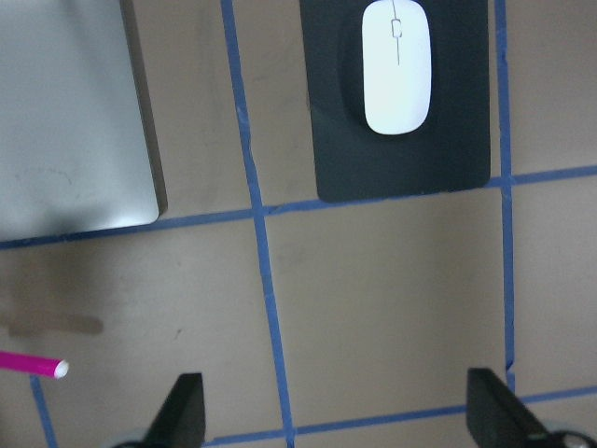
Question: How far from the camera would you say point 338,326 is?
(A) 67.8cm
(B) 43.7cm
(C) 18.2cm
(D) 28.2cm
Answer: B

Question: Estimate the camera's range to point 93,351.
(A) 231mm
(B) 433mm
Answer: B

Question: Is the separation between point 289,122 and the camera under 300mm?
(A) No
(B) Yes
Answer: A

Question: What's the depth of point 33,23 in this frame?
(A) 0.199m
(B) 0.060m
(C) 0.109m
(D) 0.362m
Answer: D

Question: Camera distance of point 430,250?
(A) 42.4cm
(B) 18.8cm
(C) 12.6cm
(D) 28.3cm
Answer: A

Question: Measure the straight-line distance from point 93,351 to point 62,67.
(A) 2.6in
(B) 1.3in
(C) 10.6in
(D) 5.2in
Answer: C

